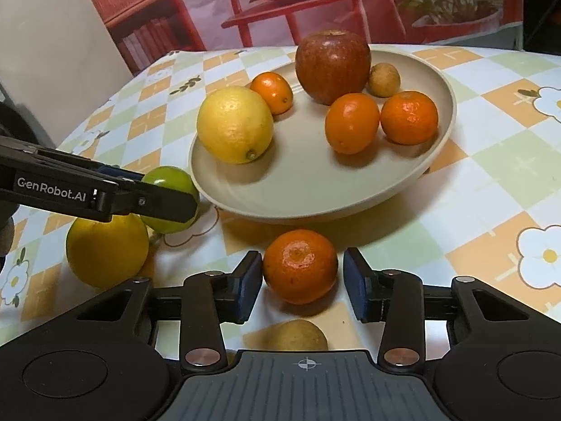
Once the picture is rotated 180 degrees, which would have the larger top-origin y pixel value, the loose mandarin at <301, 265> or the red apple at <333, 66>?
the red apple
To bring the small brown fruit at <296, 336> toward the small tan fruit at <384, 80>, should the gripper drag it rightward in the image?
yes
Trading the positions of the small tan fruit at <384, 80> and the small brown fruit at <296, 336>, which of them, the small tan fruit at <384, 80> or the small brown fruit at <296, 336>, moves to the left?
the small tan fruit
